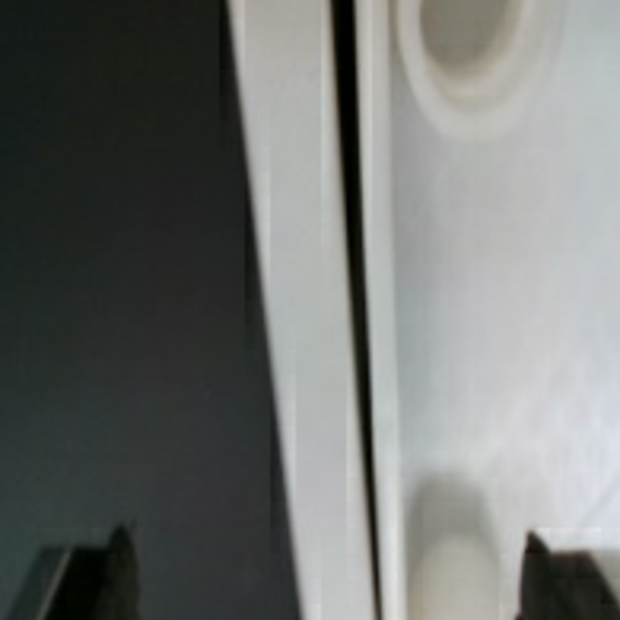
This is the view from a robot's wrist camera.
As seen in the photo, which lies farther from the camera: pixel (x=389, y=36) or pixel (x=157, y=90)?
pixel (x=157, y=90)

I want to know how far pixel (x=411, y=71) is from pixel (x=154, y=567).
5.3 inches

Not the pixel distance, the real one: how far is pixel (x=389, y=36) from pixel (x=573, y=93)?
2.2 inches

Depth of pixel (x=357, y=27) from the viewer?
4.3 inches

How far are pixel (x=55, y=443) and pixel (x=357, y=27) from each other?
5.2 inches

depth check: pixel (x=411, y=71) vs pixel (x=154, y=567), which is farther
pixel (x=154, y=567)

Which is the far one, pixel (x=55, y=443) or pixel (x=573, y=93)?
pixel (x=55, y=443)

